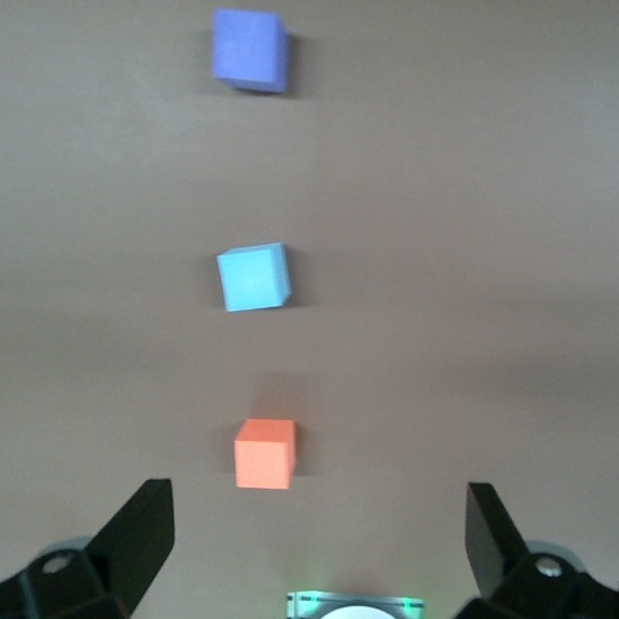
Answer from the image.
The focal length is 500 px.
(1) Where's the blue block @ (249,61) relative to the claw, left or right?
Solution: Left.
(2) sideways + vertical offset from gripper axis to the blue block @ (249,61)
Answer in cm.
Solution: 8.9 cm to the left; 26.1 cm up.
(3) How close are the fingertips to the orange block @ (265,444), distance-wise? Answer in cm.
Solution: 43.9 cm.
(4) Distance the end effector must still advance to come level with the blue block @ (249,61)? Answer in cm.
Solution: 34.3 cm.
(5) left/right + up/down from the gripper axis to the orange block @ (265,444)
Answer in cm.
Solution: 9.4 cm to the left; 14.3 cm down.
